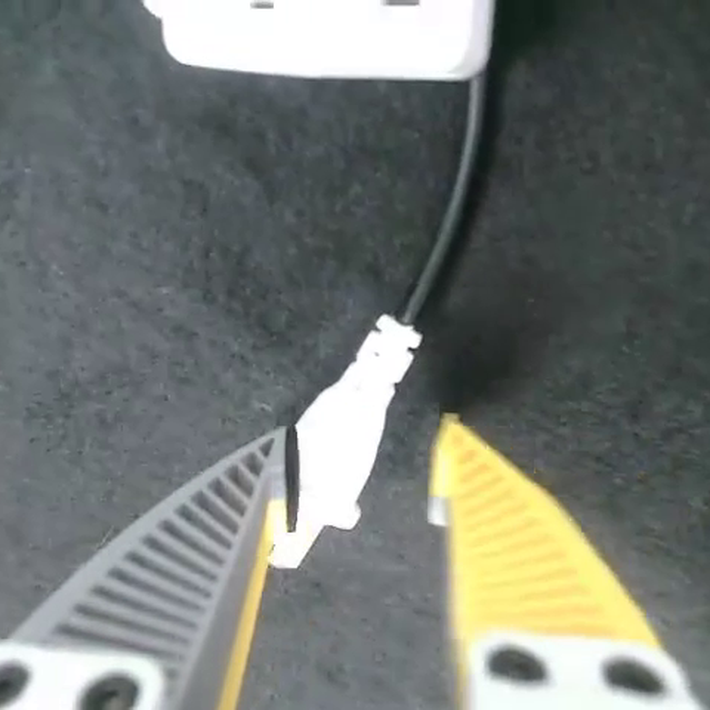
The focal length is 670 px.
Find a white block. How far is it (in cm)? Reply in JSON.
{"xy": [324, 39], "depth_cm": 10.4}
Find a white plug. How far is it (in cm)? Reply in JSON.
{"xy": [333, 445], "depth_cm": 13.2}
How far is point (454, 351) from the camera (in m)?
0.137
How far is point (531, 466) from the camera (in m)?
0.140
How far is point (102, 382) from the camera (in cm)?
15.9
